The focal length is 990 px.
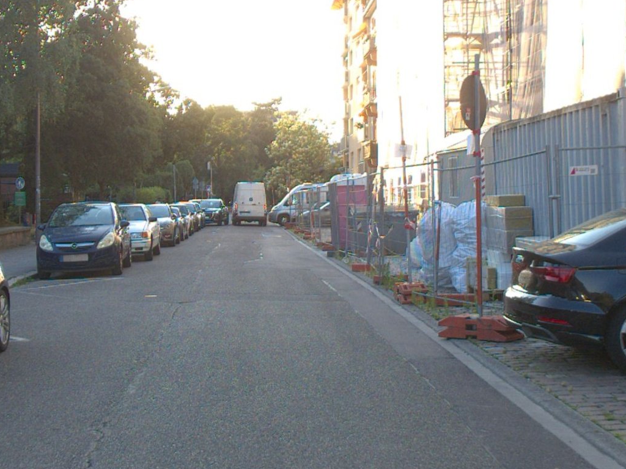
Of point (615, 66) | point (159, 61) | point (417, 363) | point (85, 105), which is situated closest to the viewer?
point (417, 363)

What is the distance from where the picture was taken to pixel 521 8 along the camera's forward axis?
27.5 metres

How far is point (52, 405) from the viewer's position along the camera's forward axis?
24.1 feet

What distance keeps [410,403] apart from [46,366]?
3.54 m

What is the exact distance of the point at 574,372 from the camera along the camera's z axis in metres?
8.79

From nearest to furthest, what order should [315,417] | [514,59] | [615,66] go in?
1. [315,417]
2. [615,66]
3. [514,59]

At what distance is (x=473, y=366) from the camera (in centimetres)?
937

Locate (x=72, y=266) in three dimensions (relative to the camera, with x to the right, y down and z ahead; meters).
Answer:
(-4.76, 0.61, 19.34)

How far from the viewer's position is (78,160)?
43987 mm

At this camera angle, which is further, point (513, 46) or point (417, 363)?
point (513, 46)

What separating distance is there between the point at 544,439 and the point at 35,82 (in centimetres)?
2432

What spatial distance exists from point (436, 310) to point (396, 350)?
3.40 metres

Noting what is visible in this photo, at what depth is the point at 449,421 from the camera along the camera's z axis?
23.0 ft

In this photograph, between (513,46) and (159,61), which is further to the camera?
(159,61)

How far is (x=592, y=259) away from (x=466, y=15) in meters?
24.2

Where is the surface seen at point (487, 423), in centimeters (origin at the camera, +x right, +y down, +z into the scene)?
(120, 124, 696)

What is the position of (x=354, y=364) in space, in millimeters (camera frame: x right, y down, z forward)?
(380, 1147, 9250)

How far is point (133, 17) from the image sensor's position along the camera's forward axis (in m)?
47.4

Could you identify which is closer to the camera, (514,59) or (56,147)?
(514,59)

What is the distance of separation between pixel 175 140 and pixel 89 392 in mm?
61020

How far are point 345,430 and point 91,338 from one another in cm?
505

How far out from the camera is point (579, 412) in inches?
287

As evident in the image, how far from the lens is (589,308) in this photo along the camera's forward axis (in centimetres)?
866
